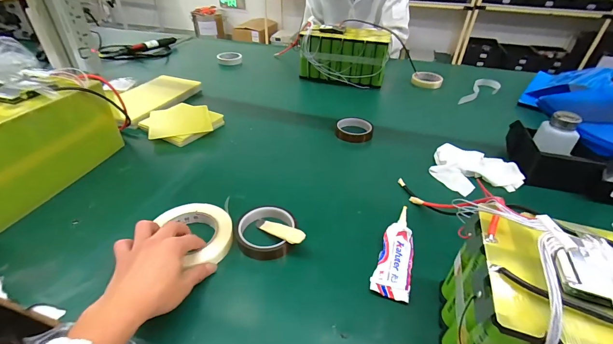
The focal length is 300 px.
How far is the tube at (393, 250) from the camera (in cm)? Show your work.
Edges: (405, 205), (396, 301)
Real size ≈ 14.1 cm
Size in the image = √((405 - 396)² + (301 - 205)²) = 96 px
Distance from the camera = focal length · real size / size in the image = 300 · 14.1 / 96 = 44.1 cm
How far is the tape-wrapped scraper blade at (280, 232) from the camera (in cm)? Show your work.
Edges: (255, 223), (304, 239)
Real size ≈ 7.8 cm
Size in the image = √((304 - 255)² + (239 - 223)²) = 52 px
Distance from the camera = focal length · real size / size in the image = 300 · 7.8 / 52 = 45.0 cm
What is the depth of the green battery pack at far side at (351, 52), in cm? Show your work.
Edges: (299, 53), (388, 60)
Real size ≈ 29.8 cm
Size in the image = √((388 - 299)² + (60 - 53)²) = 89 px
Distance from the camera = focal length · real size / size in the image = 300 · 29.8 / 89 = 100.4 cm
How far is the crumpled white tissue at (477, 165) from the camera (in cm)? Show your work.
Edges: (433, 155), (523, 183)
Real size ≈ 18.7 cm
Size in the image = √((523 - 433)² + (183 - 155)²) = 94 px
Distance from the camera = focal length · real size / size in the image = 300 · 18.7 / 94 = 59.7 cm
